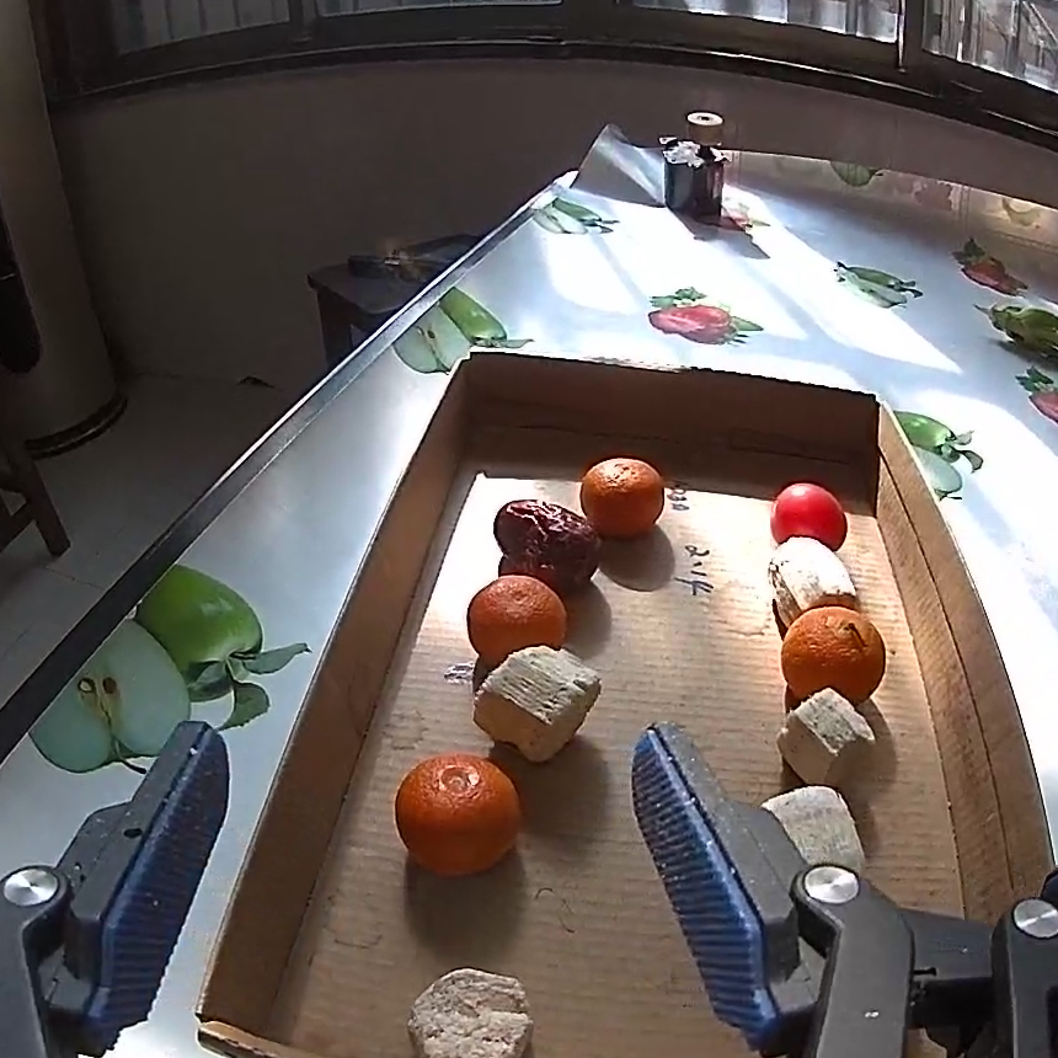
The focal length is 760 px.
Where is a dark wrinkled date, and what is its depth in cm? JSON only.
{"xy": [548, 541], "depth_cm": 26.3}
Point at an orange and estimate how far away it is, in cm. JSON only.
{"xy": [459, 813], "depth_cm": 18.4}
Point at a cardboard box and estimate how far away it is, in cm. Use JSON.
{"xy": [336, 930], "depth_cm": 18.4}
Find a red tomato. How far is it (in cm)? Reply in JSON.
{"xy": [807, 513], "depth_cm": 26.1}
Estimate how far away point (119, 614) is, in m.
0.251
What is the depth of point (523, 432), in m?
0.353
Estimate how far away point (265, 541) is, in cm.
28.7
